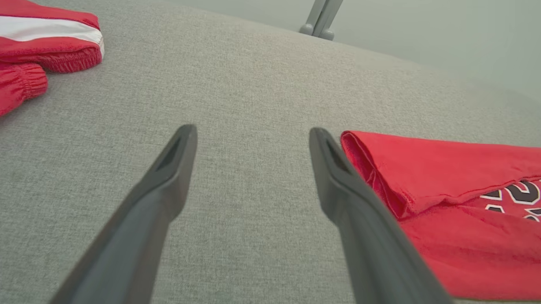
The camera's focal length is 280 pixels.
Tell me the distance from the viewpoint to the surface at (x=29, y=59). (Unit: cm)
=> 20.8 cm
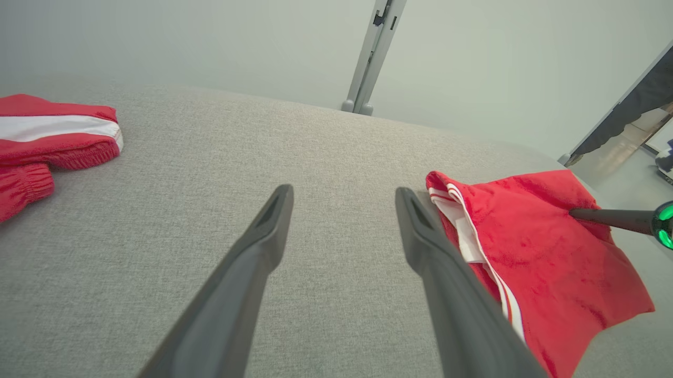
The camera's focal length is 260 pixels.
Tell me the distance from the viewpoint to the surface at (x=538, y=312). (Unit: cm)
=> 24.2 cm
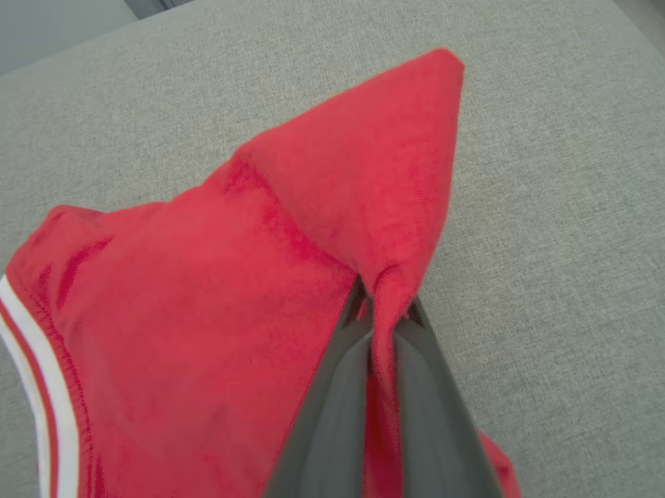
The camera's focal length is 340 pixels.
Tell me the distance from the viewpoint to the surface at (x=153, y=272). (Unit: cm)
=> 15.9 cm
